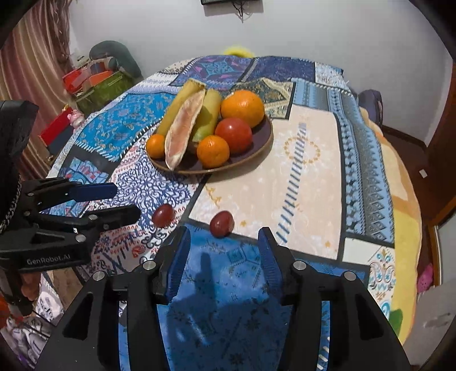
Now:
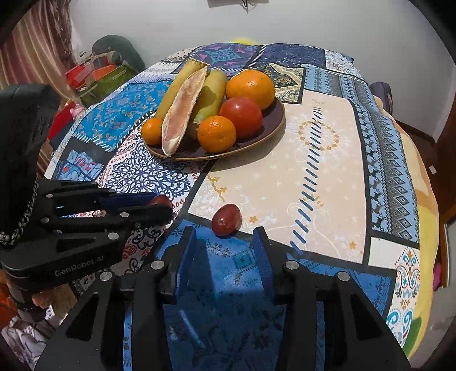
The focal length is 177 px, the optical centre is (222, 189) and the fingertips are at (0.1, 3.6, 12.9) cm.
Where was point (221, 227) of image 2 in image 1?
[217, 230]
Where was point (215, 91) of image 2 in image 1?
[211, 111]
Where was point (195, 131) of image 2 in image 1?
[194, 147]
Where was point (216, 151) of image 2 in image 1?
[212, 166]
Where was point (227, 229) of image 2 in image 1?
[222, 231]
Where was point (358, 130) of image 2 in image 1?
[339, 143]
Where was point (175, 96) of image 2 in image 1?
[176, 115]
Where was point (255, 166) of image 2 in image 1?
[245, 179]
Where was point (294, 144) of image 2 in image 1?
[279, 159]
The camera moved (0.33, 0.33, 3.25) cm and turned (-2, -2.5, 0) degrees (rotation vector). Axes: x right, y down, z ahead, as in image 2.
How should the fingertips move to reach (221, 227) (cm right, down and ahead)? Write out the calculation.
In image 1: (217, 230)
Lens distortion: small
Without the rotation = (217, 230) rotated by (2, 2.5, 0) degrees = (225, 224)
Parallax in x = 225 − 221 = 4 px, too small to triangulate
Depth ≈ 13.2 cm
Right of the camera = (x − centre x) × depth / focal length = (221 − 222) × 13.2 / 177 = -0.1 cm
Down from the camera = (y − centre y) × depth / focal length = (227 − 189) × 13.2 / 177 = 2.8 cm
From the fingertips = (right, down, depth) − fingertips = (-0.1, 2.8, 13.2) − (0.1, 3.6, 12.9) = (-0.2, -0.8, 0.3) cm
Would closing now pinch that exact spot? yes
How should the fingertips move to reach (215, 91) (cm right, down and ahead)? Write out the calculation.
In image 1: (211, 111)
Lens distortion: too large to triangulate
Depth ≈ 19.3 cm
Right of the camera ≈ -0.9 cm
Down from the camera ≈ -12.0 cm
From the fingertips = (right, down, depth) − fingertips = (-0.9, -12.0, 19.3) − (0.1, 3.6, 12.9) = (-1.0, -15.6, 6.4) cm
Would closing now pinch that exact spot? no
